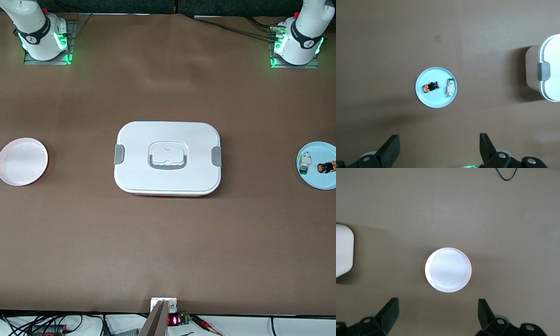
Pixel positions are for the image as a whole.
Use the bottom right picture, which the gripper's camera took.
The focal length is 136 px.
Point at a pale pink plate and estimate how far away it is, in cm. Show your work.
Position in the image: (448, 269)
Edge pixels: (425, 269), (471, 269)
Size in pixels = 471 - 425 = 46 px
Actual size ≈ 18.6 cm
Depth = focal length * actual size / size in pixels = 136 * 18.6 / 46 = 55.0 cm
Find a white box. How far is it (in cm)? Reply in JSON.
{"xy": [343, 250], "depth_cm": 47.3}
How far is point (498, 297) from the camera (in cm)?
57.3
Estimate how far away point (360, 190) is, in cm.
51.5
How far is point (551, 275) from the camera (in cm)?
55.4
